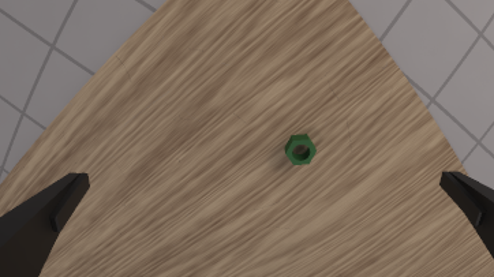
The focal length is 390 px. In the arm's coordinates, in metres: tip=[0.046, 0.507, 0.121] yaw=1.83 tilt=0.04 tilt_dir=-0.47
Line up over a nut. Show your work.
Nut: pixel (300, 157)
Spot straight below the gripper: (259, 77)
Gap right in the picture ≈ 0.026 m
Gap up in the picture ≈ -0.047 m
Picture right, in the arm's axes = (cos(yaw), sin(yaw)) = (cos(1.83), sin(1.83)) = (-0.256, 0.967)
Picture up, in the arm's axes = (-sin(yaw), cos(yaw)) = (-0.967, -0.256)
Move = gap right × picture right + gap up × picture up = 0.026 × (-0.256, 0.967) + (-0.047) × (-0.967, -0.256) = (0.039, 0.037) m
Goal = tip + move = (0.046, 0.507) + (0.039, 0.037) = (0.085, 0.544) m
Length of the move = √(0.039² + 0.037²) = 0.054 m
Lined up before the move (within 0.02 m)? 0.054 ≥ 0.02, so no
